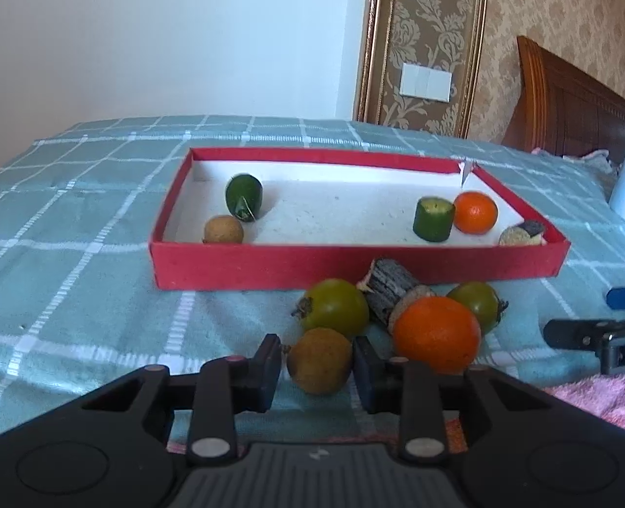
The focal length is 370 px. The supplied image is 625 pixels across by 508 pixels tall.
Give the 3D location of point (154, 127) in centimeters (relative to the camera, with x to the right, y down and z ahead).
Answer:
(-26.7, -21.2, 54.7)

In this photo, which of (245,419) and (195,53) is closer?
(245,419)

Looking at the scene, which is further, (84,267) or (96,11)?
(96,11)

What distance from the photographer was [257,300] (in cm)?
20.7

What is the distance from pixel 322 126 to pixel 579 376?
555 mm

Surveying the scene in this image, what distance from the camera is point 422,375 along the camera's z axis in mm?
92

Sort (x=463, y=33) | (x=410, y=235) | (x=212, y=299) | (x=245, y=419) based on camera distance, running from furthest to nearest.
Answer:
(x=463, y=33)
(x=410, y=235)
(x=212, y=299)
(x=245, y=419)

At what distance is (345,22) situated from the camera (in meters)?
0.805

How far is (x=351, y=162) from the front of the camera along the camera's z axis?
1.215ft

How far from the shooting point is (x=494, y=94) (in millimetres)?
1037

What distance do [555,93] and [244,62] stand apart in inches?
41.64

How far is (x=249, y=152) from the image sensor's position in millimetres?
348

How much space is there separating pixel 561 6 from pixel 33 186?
169.1cm

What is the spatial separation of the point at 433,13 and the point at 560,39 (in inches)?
28.50

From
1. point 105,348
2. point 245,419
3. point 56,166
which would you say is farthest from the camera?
point 56,166

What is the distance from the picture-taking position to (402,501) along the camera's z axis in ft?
0.152

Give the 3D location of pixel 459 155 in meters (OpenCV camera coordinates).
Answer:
(0.250, -0.169, 0.570)

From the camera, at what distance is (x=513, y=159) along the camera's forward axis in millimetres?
603

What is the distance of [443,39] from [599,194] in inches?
23.39

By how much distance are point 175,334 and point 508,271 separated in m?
0.226

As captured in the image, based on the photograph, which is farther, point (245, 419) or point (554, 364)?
point (554, 364)

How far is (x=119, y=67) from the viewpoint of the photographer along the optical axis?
679 mm

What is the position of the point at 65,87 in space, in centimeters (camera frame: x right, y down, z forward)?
(-58.2, -39.0, 64.7)
